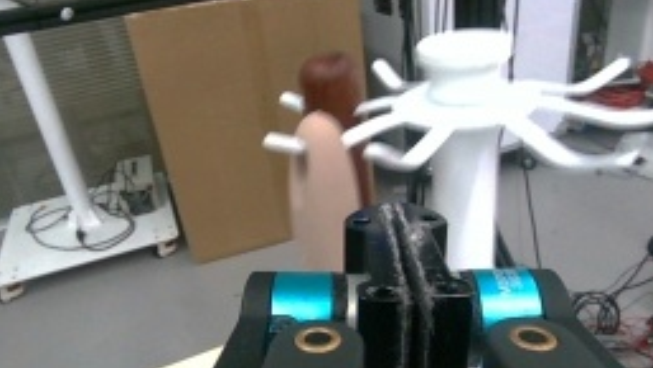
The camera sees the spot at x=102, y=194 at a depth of 240 cm.
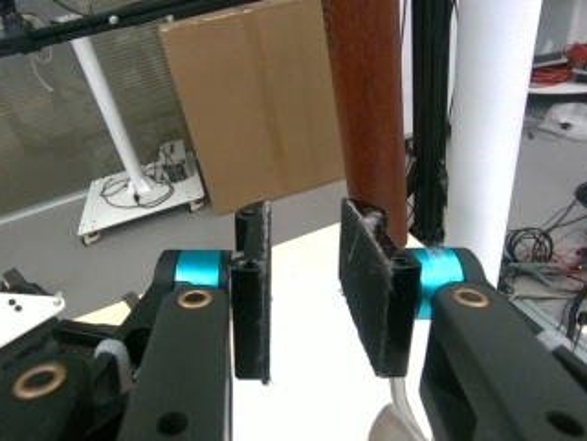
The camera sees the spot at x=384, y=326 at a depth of 8 cm.
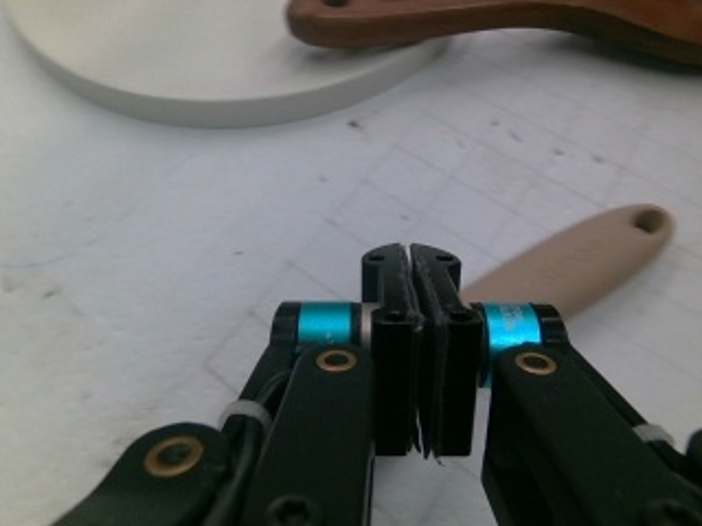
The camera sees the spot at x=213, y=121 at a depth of 17 cm.
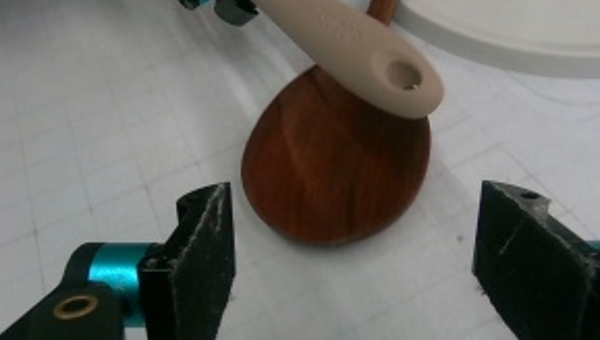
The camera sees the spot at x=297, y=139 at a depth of 19 cm.
